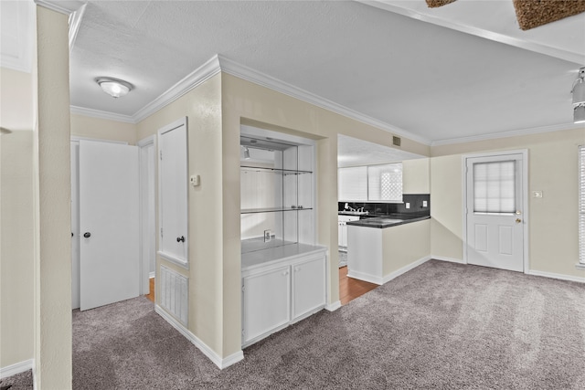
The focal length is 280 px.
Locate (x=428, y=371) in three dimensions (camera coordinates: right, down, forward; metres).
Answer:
(1.05, 1.37, 2.15)

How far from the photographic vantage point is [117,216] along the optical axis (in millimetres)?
3527

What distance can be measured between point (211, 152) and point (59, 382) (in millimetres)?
1693

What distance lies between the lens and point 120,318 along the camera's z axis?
307 centimetres

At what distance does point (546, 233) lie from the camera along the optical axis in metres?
4.46

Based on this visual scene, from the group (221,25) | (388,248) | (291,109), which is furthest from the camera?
(388,248)

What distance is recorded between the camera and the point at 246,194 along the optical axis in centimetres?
281

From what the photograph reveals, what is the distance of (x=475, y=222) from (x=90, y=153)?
6153 millimetres

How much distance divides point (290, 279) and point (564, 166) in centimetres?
465

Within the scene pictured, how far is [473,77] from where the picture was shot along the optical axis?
8.22ft

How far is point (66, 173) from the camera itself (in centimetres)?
148

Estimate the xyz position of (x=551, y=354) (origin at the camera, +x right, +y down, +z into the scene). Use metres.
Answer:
(2.21, 1.37, 2.37)

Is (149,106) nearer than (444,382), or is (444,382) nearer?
(444,382)

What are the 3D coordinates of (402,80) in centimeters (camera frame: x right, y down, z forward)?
(103, -107, 260)

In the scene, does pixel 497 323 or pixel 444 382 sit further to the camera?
pixel 497 323

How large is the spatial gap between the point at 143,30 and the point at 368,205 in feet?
19.0

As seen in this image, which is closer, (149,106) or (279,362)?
(279,362)

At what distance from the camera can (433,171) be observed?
562cm

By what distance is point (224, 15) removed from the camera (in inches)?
65.2

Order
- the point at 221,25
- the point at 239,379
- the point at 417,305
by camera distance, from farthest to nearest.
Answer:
1. the point at 417,305
2. the point at 239,379
3. the point at 221,25

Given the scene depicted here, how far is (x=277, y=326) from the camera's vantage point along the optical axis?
2.70m

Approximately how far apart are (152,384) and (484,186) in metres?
5.66

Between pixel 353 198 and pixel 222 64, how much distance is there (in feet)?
18.0
